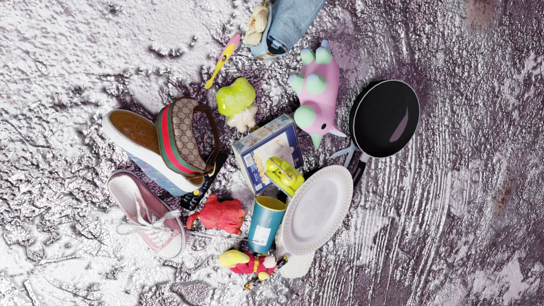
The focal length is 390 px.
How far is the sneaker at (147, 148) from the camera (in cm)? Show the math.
Edges: (111, 110), (192, 191)
Actual span across the view ≈ 23.4 cm
Span in the image = √((192 - 111)² + (191 - 110)²) = 115 px
Depth = focal length × actual span / span in the image = 390 × 23.4 / 115 = 79.4 cm
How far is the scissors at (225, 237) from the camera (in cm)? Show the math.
Edges: (185, 231), (254, 241)
Actual span across the view ≈ 15.9 cm
Span in the image = √((254 - 185)² + (241 - 231)²) = 70 px
Depth = focal length × actual span / span in the image = 390 × 15.9 / 70 = 88.6 cm
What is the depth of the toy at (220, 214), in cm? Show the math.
Edges: (189, 216), (243, 223)
Actual span across the view ≈ 12.2 cm
Span in the image = √((243 - 189)² + (223 - 216)²) = 54 px
Depth = focal length × actual span / span in the image = 390 × 12.2 / 54 = 88.1 cm
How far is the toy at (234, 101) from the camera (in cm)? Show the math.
Edges: (228, 86), (252, 128)
Actual span across the view ≈ 10.6 cm
Span in the image = √((252 - 228)² + (128 - 86)²) = 48 px
Depth = focal length × actual span / span in the image = 390 × 10.6 / 48 = 86.1 cm
